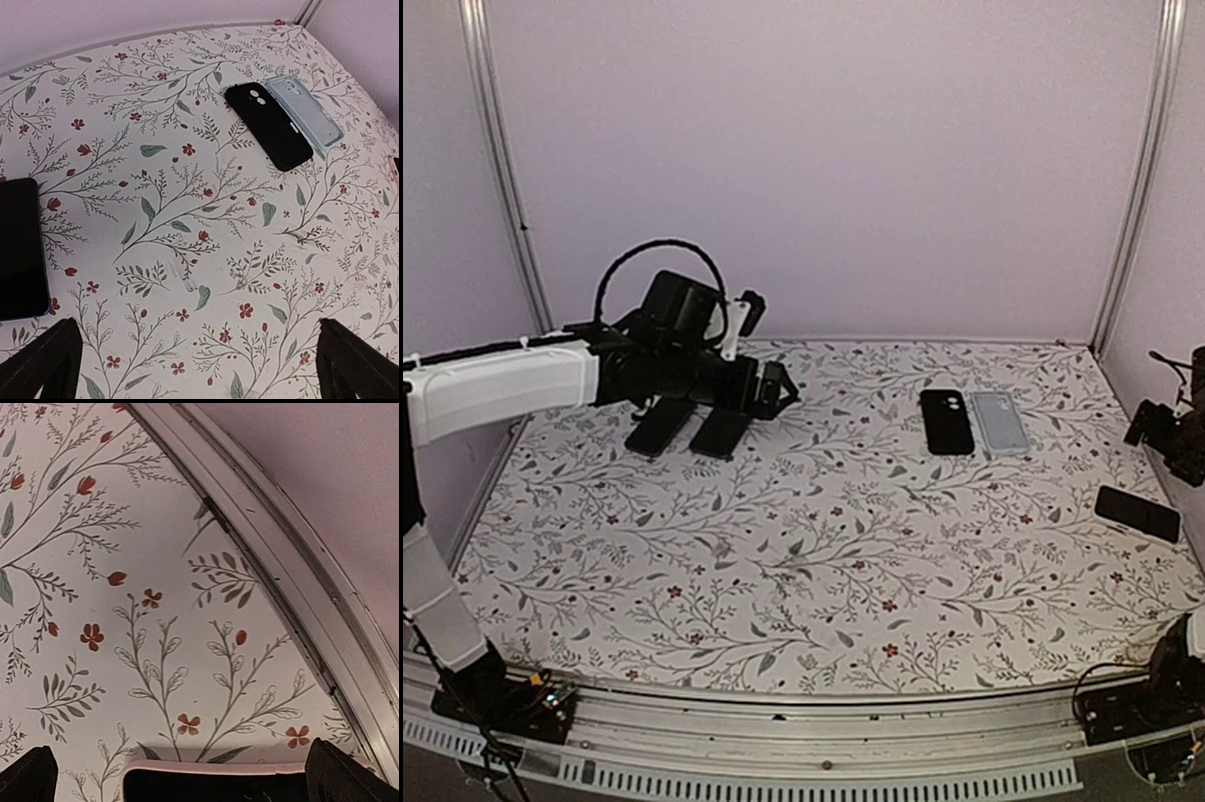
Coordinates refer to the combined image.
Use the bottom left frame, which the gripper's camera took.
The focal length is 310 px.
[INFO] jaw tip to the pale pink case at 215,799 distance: 77mm.
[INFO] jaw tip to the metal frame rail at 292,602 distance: 106mm.
